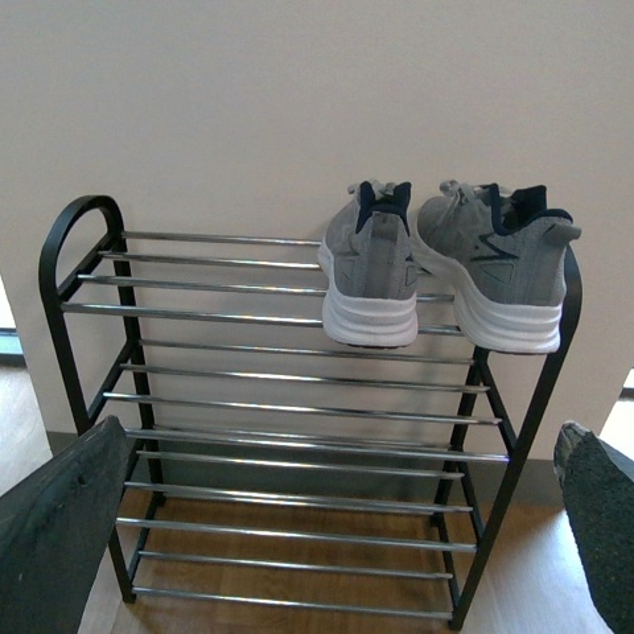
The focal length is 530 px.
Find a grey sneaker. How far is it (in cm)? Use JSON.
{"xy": [488, 243], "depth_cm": 41.4}
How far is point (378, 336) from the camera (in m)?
0.424
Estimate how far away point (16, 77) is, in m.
0.544
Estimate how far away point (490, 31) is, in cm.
49.1
